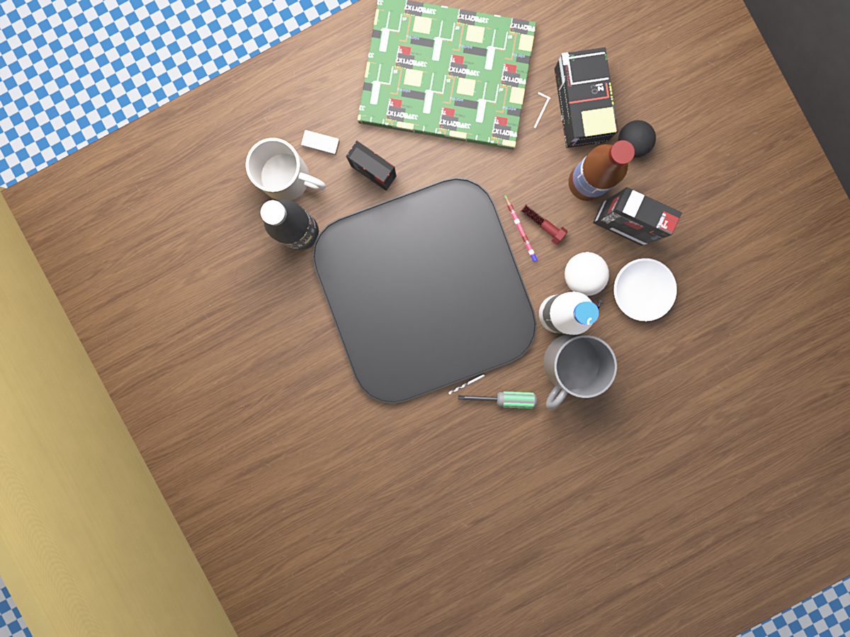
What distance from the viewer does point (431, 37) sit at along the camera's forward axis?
1262mm

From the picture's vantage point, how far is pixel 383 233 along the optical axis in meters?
1.283

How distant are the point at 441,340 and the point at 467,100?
0.375 m

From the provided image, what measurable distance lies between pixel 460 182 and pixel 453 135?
0.074 meters

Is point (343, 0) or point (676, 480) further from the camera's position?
point (343, 0)

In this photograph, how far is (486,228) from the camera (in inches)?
50.52

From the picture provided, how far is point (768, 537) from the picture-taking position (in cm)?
128.6

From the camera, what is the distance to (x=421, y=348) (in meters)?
1.283

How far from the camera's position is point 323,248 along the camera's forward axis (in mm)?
1283

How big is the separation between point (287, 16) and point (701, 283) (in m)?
1.159

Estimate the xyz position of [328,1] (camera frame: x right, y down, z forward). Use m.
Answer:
(-0.224, -0.733, 1.888)

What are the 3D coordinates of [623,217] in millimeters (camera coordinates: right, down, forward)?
(281, -143, 1154)

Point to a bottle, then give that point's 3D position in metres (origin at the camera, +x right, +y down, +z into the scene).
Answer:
[601, 170], at (0.241, -0.202, 1.119)

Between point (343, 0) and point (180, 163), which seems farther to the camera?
point (343, 0)

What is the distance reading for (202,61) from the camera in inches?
74.34

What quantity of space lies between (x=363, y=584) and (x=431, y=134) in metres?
0.715

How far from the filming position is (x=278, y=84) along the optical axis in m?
1.286

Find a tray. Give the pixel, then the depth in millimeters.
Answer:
[424,290], 1283 millimeters
